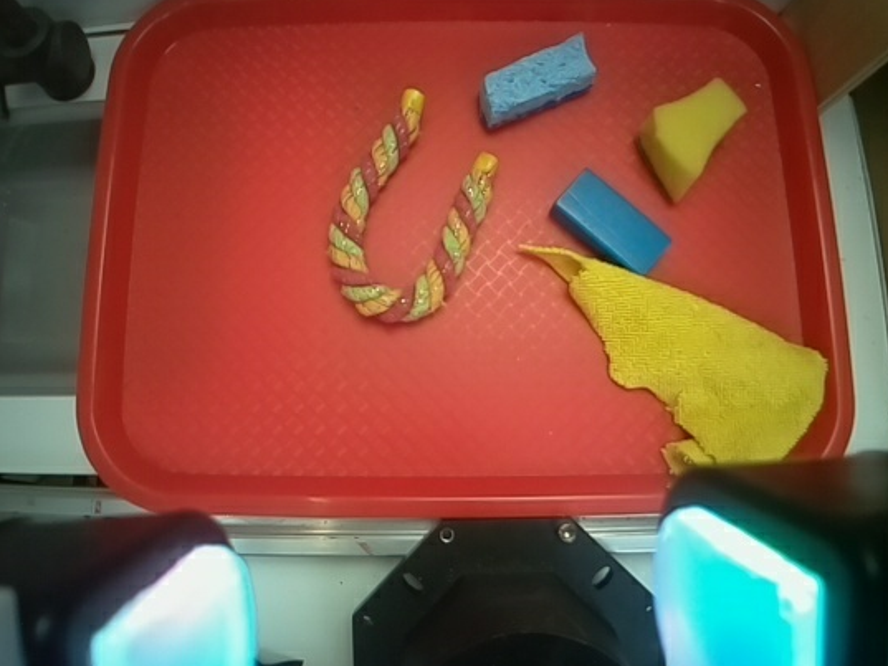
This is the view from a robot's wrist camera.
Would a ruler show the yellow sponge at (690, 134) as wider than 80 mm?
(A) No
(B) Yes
A
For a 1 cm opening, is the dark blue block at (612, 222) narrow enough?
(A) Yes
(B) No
B
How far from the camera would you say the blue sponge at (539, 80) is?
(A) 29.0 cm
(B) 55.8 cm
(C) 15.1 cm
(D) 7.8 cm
A
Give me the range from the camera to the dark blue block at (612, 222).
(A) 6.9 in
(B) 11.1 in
B
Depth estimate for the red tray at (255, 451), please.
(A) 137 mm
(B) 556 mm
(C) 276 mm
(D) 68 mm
C
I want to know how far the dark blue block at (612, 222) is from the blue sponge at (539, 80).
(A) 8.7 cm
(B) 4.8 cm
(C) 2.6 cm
A
